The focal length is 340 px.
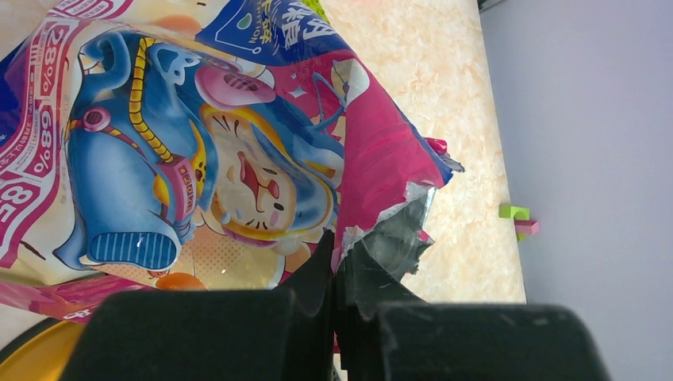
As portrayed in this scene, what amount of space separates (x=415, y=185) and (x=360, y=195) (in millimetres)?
18

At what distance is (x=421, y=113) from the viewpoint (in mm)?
585

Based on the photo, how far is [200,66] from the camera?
0.149 m

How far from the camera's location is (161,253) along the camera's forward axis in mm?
151

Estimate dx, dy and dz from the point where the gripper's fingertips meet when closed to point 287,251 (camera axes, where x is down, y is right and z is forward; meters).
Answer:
(0.008, -0.025, 0.008)

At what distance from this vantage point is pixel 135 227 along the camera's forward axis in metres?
0.150

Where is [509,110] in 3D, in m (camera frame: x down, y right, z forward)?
(-0.179, 0.374, 0.764)

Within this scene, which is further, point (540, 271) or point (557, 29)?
point (540, 271)

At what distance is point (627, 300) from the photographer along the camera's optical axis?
2.225ft

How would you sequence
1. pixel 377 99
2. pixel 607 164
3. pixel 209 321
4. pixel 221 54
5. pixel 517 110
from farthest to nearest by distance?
1. pixel 517 110
2. pixel 607 164
3. pixel 221 54
4. pixel 377 99
5. pixel 209 321

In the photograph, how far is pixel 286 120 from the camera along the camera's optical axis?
151 millimetres

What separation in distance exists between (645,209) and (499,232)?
25.1 centimetres

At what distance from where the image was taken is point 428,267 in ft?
1.913

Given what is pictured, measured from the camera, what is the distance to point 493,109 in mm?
712

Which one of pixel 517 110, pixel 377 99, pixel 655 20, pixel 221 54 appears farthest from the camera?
pixel 517 110

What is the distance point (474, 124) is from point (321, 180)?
0.604 m

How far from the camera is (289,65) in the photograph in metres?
0.144

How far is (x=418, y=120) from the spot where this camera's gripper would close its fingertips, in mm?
468

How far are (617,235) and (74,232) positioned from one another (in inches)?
32.92

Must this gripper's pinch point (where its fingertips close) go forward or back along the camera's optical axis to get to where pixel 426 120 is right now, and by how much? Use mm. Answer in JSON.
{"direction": "forward", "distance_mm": 442}

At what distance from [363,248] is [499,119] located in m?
0.734

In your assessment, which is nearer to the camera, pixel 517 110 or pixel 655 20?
pixel 655 20

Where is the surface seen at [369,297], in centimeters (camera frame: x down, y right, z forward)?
(2.4, 0.6, 7.7)

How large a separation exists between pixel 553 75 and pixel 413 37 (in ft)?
1.048

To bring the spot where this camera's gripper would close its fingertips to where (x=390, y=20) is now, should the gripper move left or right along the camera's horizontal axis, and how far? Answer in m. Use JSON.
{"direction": "right", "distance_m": 0.077}

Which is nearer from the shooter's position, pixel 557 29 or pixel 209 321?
pixel 209 321

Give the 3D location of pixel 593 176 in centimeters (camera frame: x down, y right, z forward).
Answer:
(-2.8, 49.7, 67.1)
